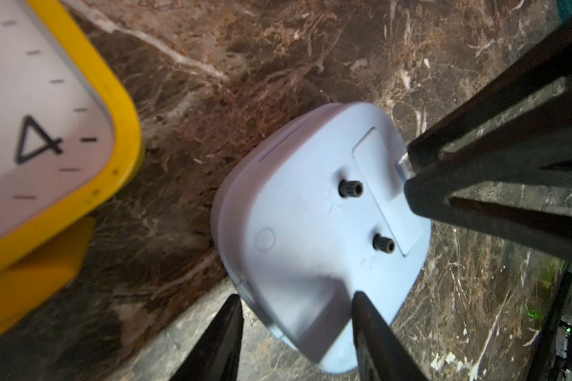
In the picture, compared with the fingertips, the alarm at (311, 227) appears higher.
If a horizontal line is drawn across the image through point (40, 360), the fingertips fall above it.
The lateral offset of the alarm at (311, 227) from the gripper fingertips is 0.2 inches right.
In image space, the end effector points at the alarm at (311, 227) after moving up.
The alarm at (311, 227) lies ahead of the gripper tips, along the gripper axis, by 0.2 inches.
